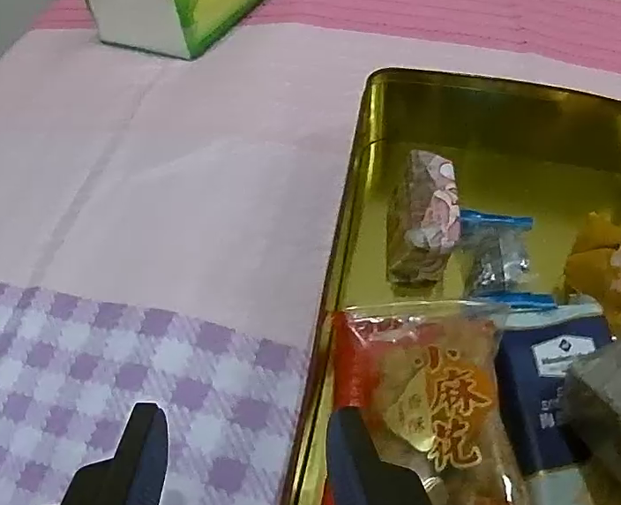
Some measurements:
less depth (the surface at (520, 270) vs the surface at (292, 502)): surface at (292, 502)
the surface at (367, 321) depth estimate (mm): 185
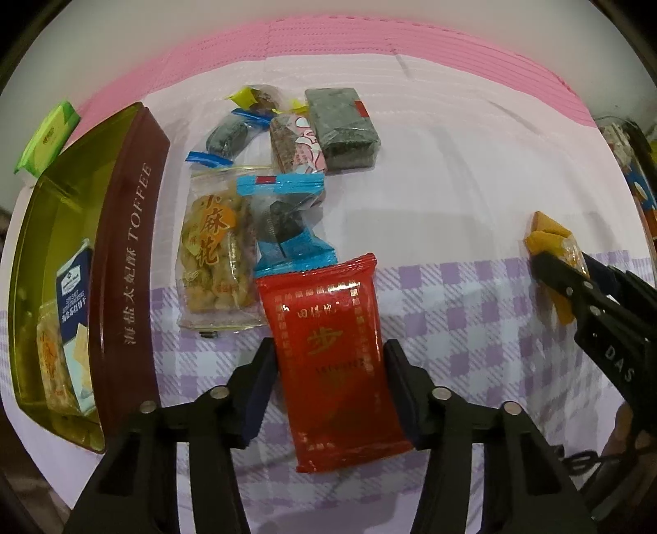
less depth (the surface at (272, 72) vs the surface at (330, 385)): surface at (330, 385)
the surface at (199, 269) depth estimate (mm): 115
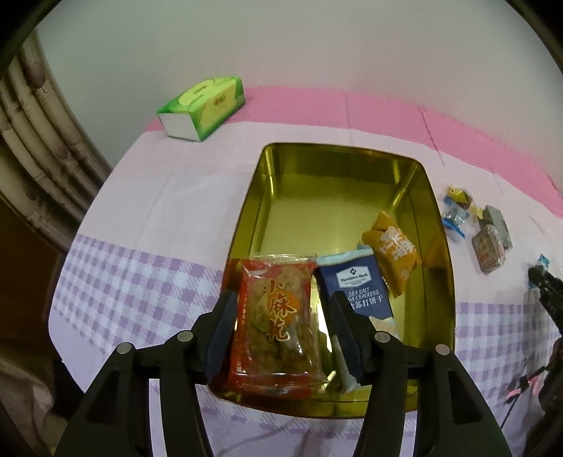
less depth (the surface at (371, 90) vs the surface at (174, 300)): surface at (174, 300)
the surface at (189, 252) depth estimate (mm): 210
